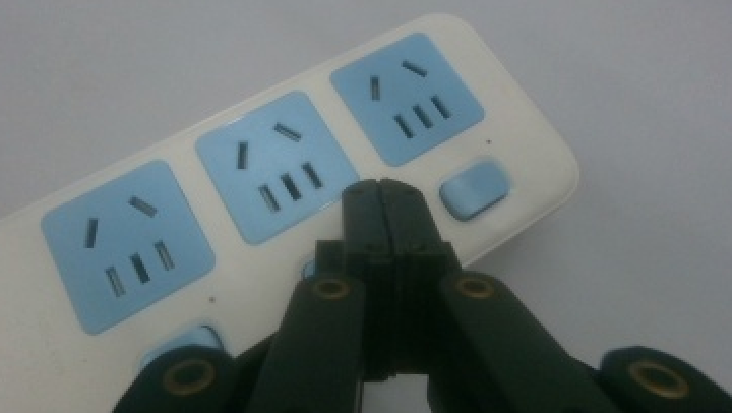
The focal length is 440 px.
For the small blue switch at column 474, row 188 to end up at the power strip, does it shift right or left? Left.
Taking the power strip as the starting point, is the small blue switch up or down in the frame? Up.
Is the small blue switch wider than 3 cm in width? No.
